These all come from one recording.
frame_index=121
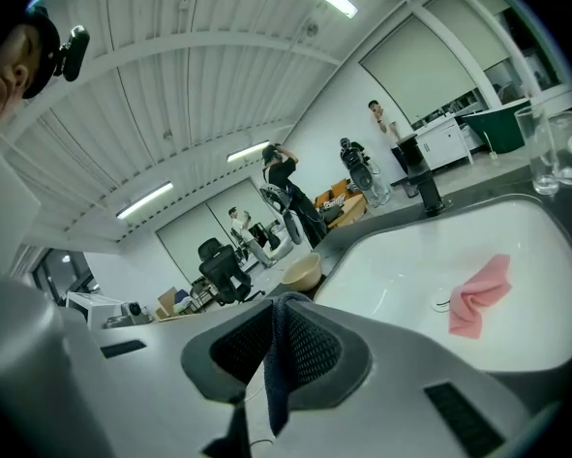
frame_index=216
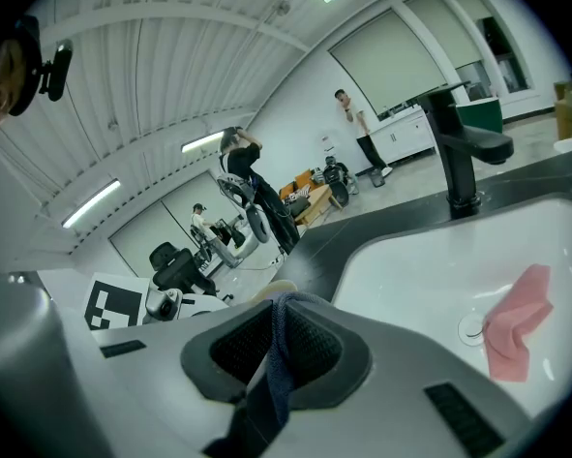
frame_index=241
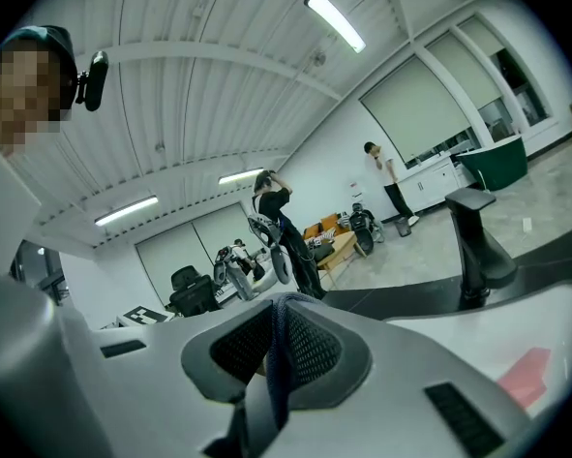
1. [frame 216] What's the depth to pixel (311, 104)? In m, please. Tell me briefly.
The camera sees pixel (311, 104) at a depth of 2.54 meters.
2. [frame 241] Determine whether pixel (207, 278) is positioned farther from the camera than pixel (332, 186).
nope
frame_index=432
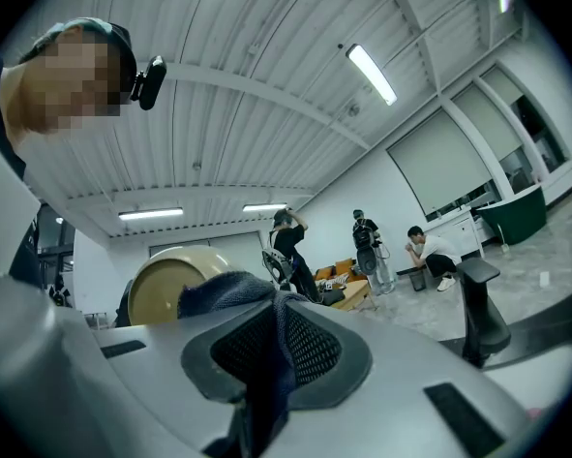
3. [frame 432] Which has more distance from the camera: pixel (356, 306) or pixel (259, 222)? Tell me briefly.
Comparing pixel (259, 222) with pixel (356, 306), the object at greater depth is pixel (259, 222).
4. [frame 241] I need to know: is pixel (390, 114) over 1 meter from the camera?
yep
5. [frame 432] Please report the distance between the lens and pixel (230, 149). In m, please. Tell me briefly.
The estimated depth of pixel (230, 149) from the camera is 1.97 meters.
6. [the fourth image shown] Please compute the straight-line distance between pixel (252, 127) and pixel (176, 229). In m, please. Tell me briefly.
The vector from pixel (252, 127) to pixel (176, 229) has a length of 3.54 meters.
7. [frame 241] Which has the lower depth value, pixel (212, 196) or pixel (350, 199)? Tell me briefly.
Comparing how far pixel (212, 196) and pixel (350, 199) are from the camera, the nearer is pixel (350, 199).
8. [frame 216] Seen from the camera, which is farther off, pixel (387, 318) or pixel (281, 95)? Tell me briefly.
Between pixel (387, 318) and pixel (281, 95), the one lying at greater depth is pixel (281, 95).
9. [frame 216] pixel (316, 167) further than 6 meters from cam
nope
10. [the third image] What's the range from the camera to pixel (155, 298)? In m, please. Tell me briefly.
The z-distance from the camera to pixel (155, 298) is 2.76 meters.
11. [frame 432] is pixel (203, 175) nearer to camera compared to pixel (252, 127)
nope
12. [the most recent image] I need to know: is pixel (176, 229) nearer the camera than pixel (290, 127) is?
nope
